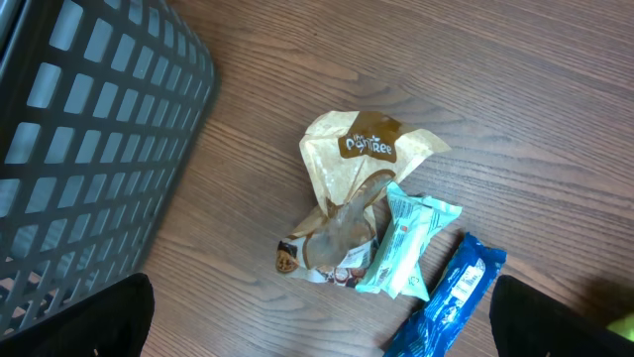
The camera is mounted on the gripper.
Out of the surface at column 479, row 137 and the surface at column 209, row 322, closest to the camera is the surface at column 479, row 137.
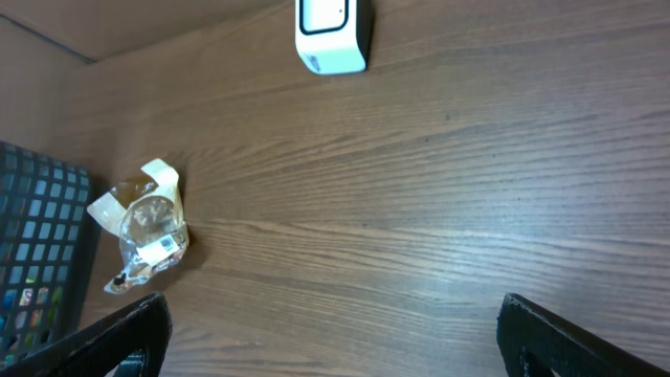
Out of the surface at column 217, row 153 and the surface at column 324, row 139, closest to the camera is the surface at column 324, row 139.
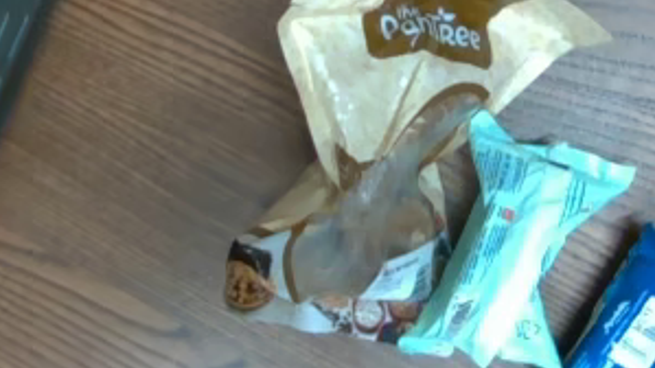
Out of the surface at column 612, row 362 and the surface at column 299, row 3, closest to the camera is the surface at column 299, row 3.
